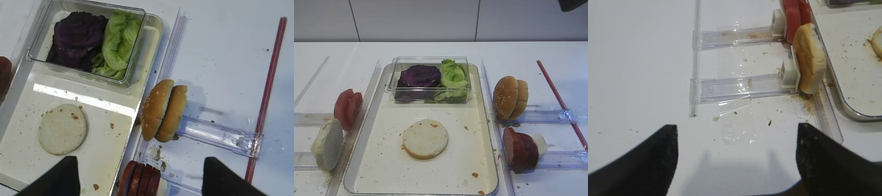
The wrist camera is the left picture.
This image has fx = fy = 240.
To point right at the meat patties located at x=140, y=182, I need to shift 0 cm to the left and 14 cm down.
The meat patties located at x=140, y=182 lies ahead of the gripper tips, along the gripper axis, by 17 cm.
